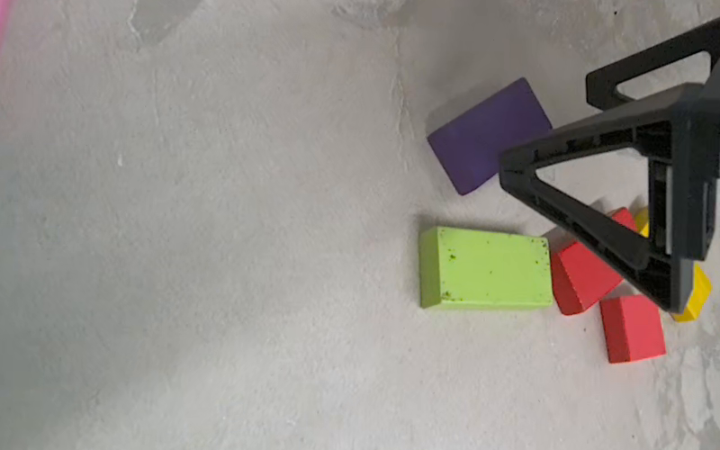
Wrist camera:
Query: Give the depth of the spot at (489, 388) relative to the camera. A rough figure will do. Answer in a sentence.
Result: The spot at (489, 388) sits 247 mm from the camera.
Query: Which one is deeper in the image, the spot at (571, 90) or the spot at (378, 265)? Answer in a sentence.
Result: Ranking the spot at (378, 265) and the spot at (571, 90) by depth, the farther comes out as the spot at (571, 90).
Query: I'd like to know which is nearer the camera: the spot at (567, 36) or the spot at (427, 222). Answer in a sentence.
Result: Of the spot at (567, 36) and the spot at (427, 222), the shallower in depth is the spot at (427, 222).
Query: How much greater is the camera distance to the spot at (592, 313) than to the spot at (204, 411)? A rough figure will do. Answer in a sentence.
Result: The depth of the spot at (592, 313) minus the depth of the spot at (204, 411) comes out to 75 mm.
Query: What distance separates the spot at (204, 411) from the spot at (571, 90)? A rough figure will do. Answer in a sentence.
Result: The spot at (204, 411) and the spot at (571, 90) sit about 226 mm from each other.
